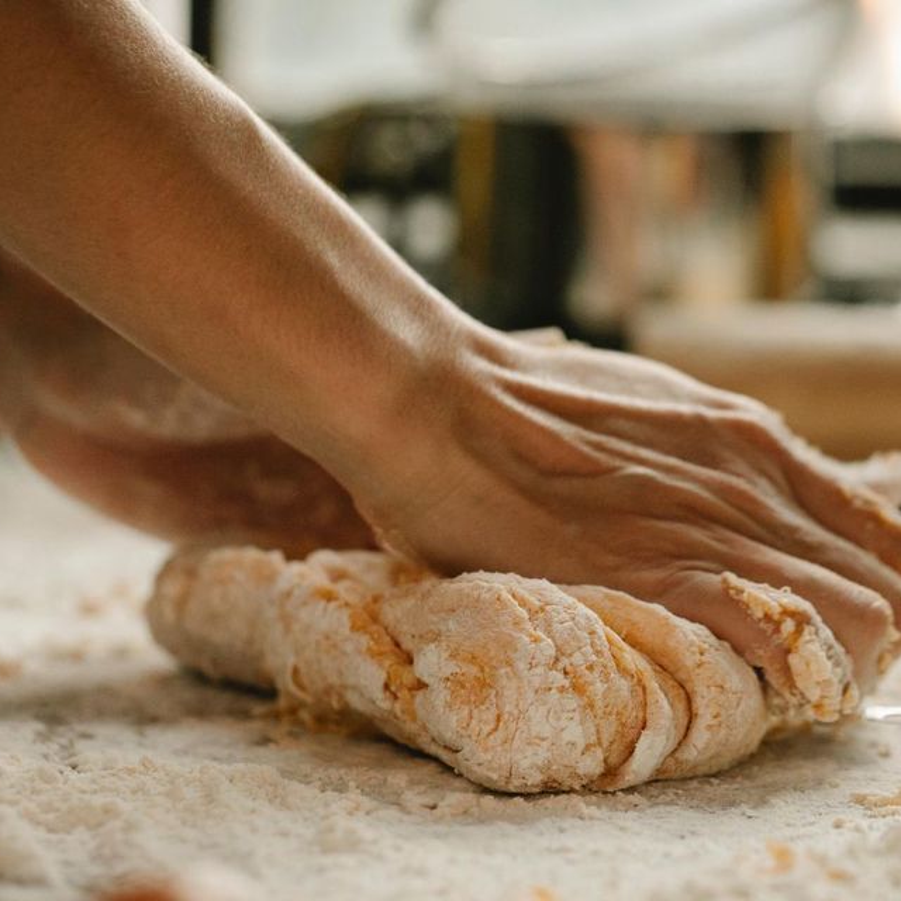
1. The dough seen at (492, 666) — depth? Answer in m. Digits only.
0.596
